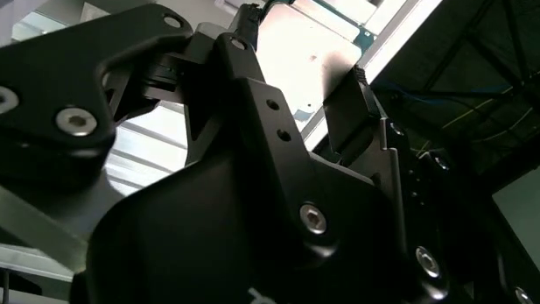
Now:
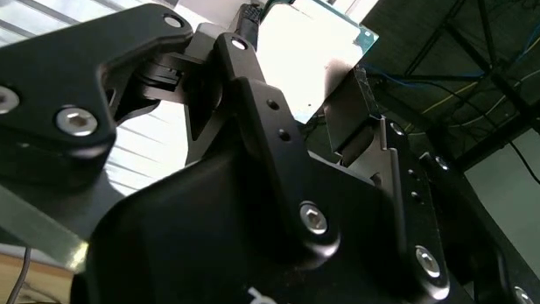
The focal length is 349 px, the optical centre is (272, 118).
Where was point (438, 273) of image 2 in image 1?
on the gripper
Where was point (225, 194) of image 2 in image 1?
on the gripper
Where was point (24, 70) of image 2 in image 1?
on the gripper
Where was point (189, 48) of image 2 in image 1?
on the gripper
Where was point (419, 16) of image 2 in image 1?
[437, 26]
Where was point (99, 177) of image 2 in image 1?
on the gripper
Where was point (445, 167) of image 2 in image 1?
on the gripper
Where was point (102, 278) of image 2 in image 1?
on the gripper
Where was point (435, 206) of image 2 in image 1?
on the gripper
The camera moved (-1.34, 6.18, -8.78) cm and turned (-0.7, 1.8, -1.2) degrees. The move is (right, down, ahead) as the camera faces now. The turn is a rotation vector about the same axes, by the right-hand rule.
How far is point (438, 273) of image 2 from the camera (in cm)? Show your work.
In image 1: it moves with the camera, so can't triangulate
Depth by eye ≈ 7.4 cm
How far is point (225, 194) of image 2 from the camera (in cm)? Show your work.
In image 1: it moves with the camera, so can't triangulate
Depth by eye ≈ 7.3 cm
